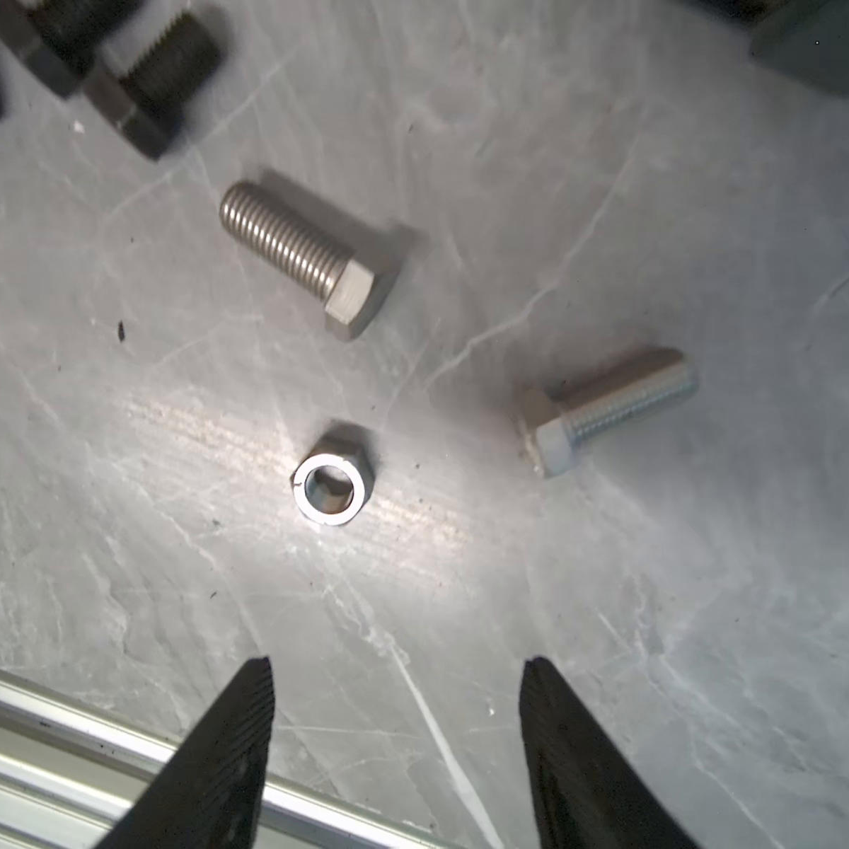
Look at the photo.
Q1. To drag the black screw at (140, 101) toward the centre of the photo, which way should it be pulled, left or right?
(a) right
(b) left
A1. a

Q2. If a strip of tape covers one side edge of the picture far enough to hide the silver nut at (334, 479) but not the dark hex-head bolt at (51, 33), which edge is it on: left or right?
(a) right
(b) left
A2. a

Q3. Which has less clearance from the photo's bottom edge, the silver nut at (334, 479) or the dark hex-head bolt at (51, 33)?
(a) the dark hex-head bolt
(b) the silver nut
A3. b

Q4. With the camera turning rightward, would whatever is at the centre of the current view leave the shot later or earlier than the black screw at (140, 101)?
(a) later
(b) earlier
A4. a

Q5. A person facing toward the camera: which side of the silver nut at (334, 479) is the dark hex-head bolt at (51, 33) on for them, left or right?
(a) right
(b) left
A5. a

